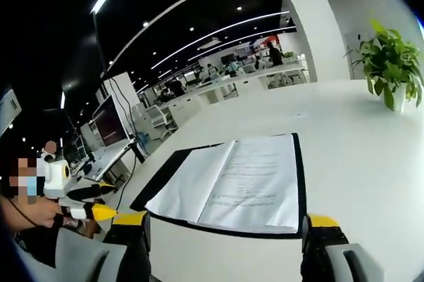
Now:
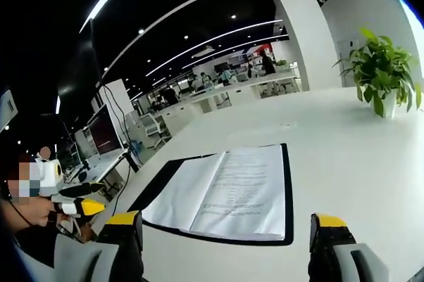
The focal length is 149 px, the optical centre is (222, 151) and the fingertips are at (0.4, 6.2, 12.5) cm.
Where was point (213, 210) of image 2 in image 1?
[223, 201]
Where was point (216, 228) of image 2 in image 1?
[226, 219]
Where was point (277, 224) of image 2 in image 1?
[290, 216]
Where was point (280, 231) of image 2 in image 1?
[293, 223]
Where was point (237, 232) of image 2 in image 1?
[248, 224]
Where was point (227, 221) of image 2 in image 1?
[237, 213]
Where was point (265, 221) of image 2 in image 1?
[277, 213]
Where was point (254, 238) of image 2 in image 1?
[266, 230]
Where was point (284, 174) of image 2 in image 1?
[296, 164]
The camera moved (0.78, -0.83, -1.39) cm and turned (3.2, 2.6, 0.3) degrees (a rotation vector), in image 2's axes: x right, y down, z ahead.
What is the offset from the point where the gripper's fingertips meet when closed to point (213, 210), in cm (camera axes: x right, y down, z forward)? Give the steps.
Match in image 1: (223, 201)
Lens distortion: small
Corrected for the turn = (223, 201) rotated by (-3.2, -2.6, -0.3) degrees = (216, 210)
Disparity in x = 216 - 213 = 3 px, too small to triangulate
Estimated depth ~ 29.9 cm
Right of the camera ~ -2.0 cm
Down from the camera ~ 12.6 cm
From the fingertips = (right, down, depth) - fingertips = (-2.0, 12.6, 29.9) - (0.4, 6.2, 12.5) = (-2.4, 6.4, 17.4) cm
If I closed now, would that point be between the fingertips? no
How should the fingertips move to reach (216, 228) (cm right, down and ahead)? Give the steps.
Match in image 1: (226, 219)
Lens distortion: small
Corrected for the turn = (226, 219) rotated by (-3.2, -2.6, -0.3) degrees = (220, 229)
Disparity in x = 220 - 216 = 4 px, too small to triangulate
Estimated depth ~ 25.6 cm
Right of the camera ~ -1.2 cm
Down from the camera ~ 14.6 cm
From the fingertips = (right, down, depth) - fingertips = (-1.2, 14.6, 25.6) - (0.4, 6.2, 12.5) = (-1.6, 8.4, 13.1) cm
If I closed now, would that point be between the fingertips? no
